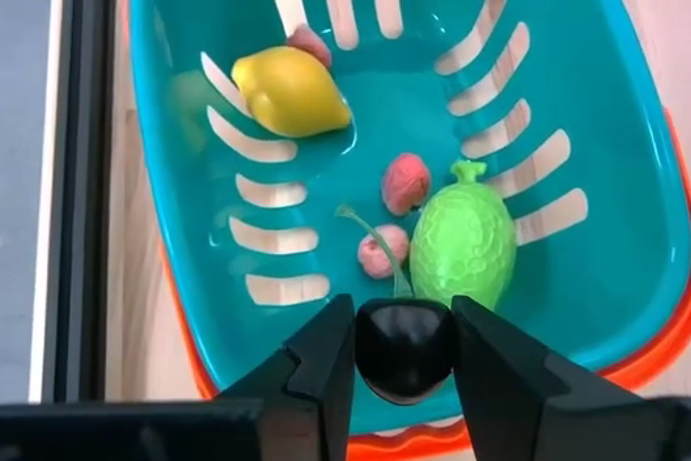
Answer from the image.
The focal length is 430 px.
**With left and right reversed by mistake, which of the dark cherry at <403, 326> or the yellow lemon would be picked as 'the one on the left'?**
the dark cherry

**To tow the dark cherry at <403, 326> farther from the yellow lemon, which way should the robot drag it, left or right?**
right

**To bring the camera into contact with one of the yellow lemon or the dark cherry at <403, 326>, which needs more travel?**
the yellow lemon

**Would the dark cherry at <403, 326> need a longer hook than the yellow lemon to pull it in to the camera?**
no

